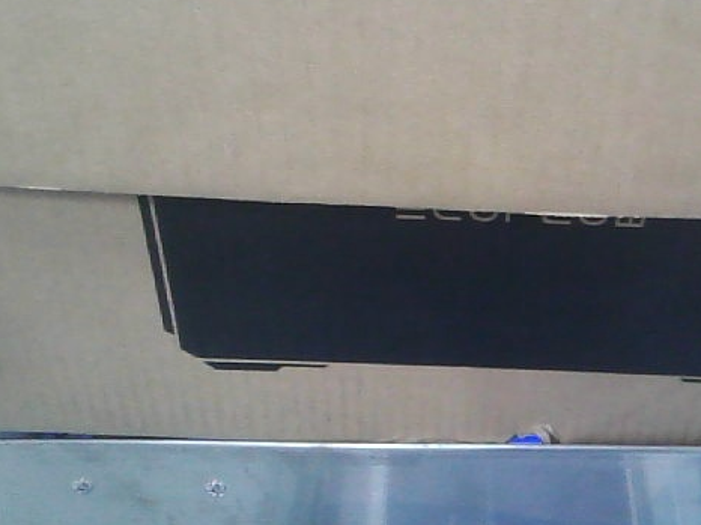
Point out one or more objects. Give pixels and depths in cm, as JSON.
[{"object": "brown cardboard box black print", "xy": [206, 203], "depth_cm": 24.6}]
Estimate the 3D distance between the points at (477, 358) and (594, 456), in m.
0.067
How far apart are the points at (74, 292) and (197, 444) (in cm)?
8.2
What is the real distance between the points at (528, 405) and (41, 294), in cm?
18.4
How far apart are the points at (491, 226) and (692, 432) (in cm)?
12.6
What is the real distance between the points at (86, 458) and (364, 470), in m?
0.116
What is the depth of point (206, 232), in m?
0.251
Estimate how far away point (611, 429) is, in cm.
29.7
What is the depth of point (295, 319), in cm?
27.0
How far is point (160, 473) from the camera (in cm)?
31.3
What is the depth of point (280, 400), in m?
0.291
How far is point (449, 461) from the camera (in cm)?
30.1
